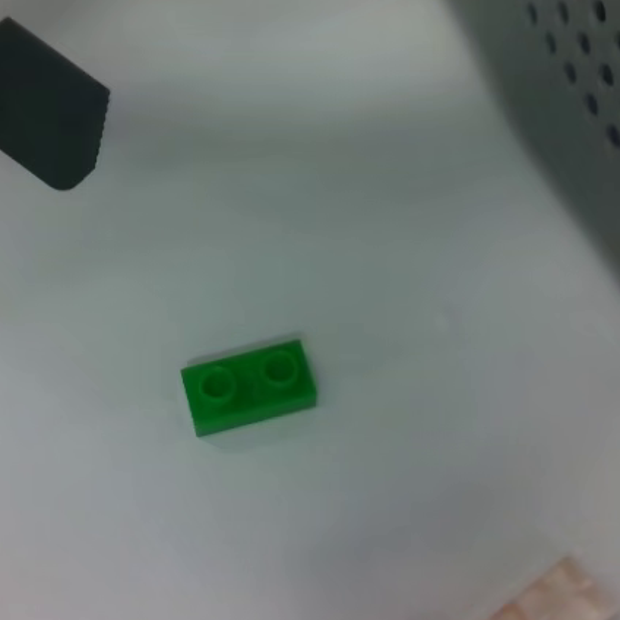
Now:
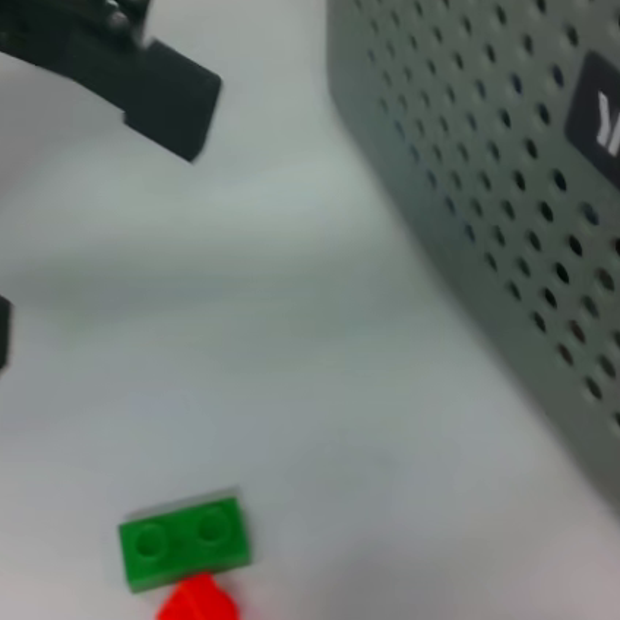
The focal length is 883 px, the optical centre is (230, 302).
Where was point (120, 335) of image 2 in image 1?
[183, 178]
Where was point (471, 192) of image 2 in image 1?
[580, 25]
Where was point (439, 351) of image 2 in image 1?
[518, 206]
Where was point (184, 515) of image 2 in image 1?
[251, 359]
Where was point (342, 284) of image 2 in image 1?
[418, 133]
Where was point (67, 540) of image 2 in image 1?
[131, 378]
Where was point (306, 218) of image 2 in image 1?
[380, 62]
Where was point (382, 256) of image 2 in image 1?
[461, 105]
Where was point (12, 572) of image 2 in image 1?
[76, 407]
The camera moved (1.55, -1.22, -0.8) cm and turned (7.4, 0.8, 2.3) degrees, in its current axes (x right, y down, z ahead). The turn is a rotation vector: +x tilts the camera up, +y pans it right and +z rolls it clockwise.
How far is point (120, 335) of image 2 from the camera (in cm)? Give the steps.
In image 1: (183, 178)
Lens distortion: small
Without the rotation = (183, 178) rotated by (-7.4, -0.8, -2.3) degrees = (169, 295)
Shift in x = 169 - 120 = 49 px
Pixels from centre = 169 - 230 = -61 px
Depth = (focal length * move right - pixels from centre * move ahead) / shift = (883 * 1.55 - (-61) * (-0.8)) / 49 = (1368.65 - 48.8) / 49 = 1319.85 / 49 = 26.9 cm
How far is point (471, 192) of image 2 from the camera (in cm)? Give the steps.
In image 1: (580, 25)
Lens distortion: small
Without the rotation = (580, 25) rotated by (-7.4, -0.8, -2.3) degrees = (546, 134)
Shift in x = 546 - 471 = 75 px
Pixels from centre = 546 - 230 = 316 px
Depth = (focal length * move right - pixels from centre * move ahead) / shift = (883 * 1.55 - 316 * (-0.8)) / 75 = (1368.65 - (-252.8)) / 75 = 1621.45 / 75 = 21.6 cm
